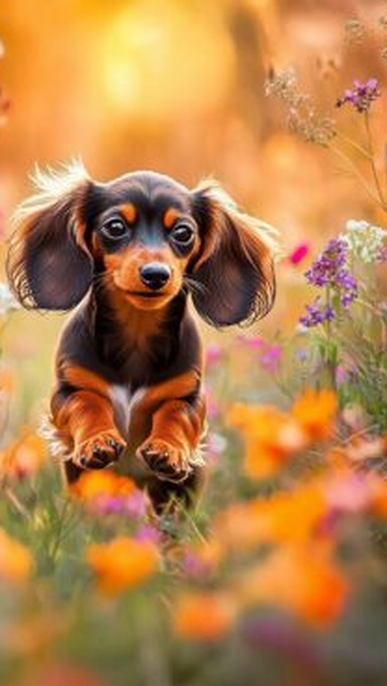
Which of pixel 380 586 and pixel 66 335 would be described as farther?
pixel 66 335

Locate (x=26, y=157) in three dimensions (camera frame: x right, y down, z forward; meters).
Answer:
(-1.08, -1.20, 8.33)

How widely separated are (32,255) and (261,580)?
6.88 ft

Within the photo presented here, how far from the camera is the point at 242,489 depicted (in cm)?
359

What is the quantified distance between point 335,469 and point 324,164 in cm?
246

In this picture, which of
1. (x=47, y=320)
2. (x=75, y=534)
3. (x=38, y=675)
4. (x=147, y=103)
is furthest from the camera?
(x=147, y=103)

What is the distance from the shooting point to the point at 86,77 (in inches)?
416

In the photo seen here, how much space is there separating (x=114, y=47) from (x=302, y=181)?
617 centimetres

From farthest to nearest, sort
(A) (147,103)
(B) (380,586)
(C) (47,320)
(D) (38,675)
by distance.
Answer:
1. (A) (147,103)
2. (C) (47,320)
3. (B) (380,586)
4. (D) (38,675)

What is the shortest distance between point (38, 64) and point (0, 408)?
5715mm

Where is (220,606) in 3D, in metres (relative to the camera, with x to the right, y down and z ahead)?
(0.03, 0.31, 1.52)

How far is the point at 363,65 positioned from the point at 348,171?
1.23 metres

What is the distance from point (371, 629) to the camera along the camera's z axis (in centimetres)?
150

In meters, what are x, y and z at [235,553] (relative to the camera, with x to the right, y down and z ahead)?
(0.06, 0.31, 1.90)

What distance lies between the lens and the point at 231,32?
6538mm

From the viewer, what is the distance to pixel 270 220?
5.15 metres

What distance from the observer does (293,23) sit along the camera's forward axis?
4.32 meters

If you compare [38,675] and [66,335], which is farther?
[66,335]

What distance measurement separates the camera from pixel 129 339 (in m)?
3.34

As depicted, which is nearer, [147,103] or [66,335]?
[66,335]

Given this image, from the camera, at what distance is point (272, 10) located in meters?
4.47

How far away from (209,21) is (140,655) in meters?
9.53

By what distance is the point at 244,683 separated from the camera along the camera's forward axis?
1532 millimetres
